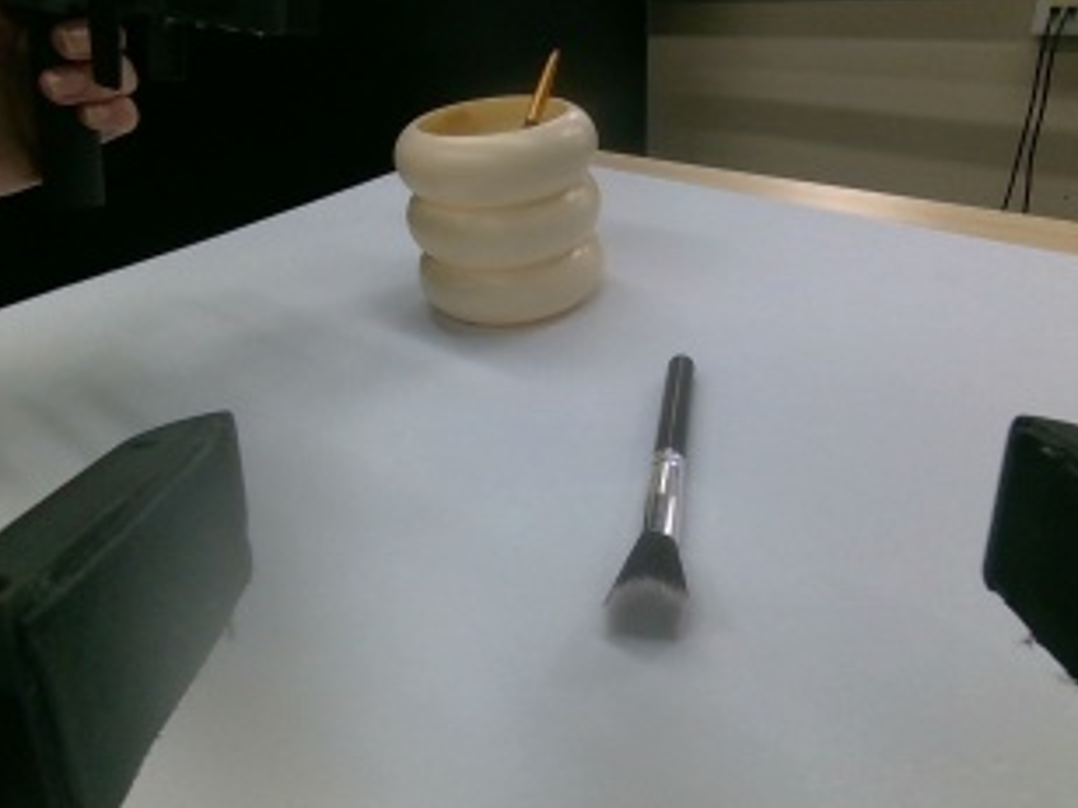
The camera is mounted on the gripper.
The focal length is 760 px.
Width of the cup at pixel 498,176 greater than 0.19 m? Answer yes or no.
No
between the makeup brush at pixel 645,596 and the cup at pixel 498,176 which is further from camera
Answer in a sentence.
Comparing the makeup brush at pixel 645,596 with the cup at pixel 498,176, the object at greater depth is the cup.
